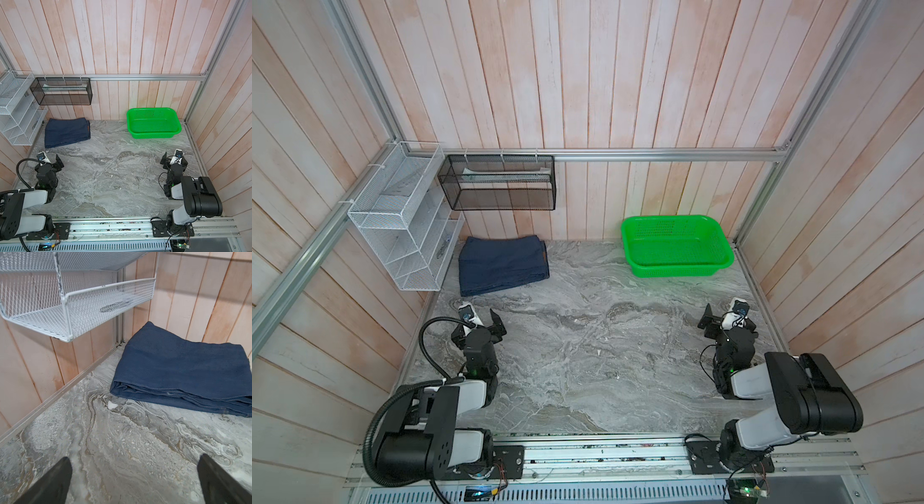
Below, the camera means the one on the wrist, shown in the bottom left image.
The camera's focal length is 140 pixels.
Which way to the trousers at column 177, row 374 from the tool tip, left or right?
right
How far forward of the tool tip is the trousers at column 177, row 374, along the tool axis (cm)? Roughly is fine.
25 cm
